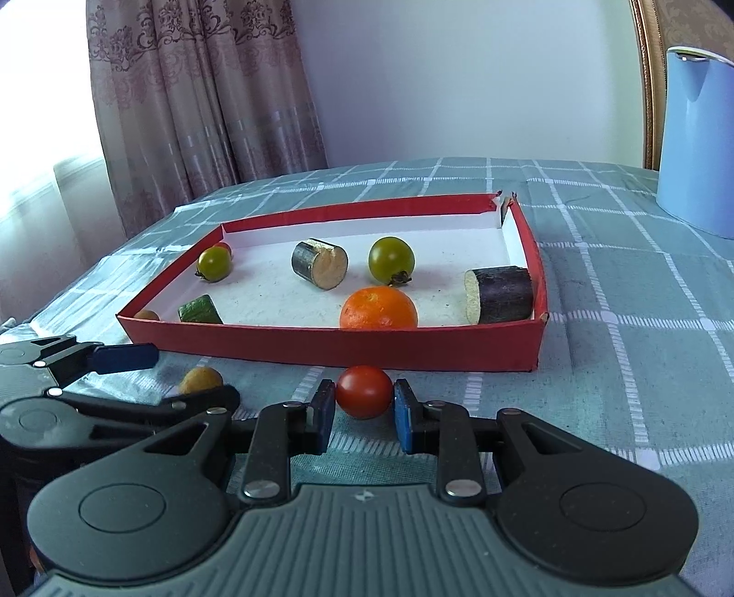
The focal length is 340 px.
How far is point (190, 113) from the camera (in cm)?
85.3
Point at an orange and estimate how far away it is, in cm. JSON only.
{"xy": [379, 308], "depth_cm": 19.0}
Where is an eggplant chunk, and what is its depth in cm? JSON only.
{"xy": [500, 294], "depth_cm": 18.5}
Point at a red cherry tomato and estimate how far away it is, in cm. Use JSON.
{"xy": [365, 391], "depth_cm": 13.5}
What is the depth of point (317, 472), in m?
0.147
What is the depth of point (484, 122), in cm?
98.3
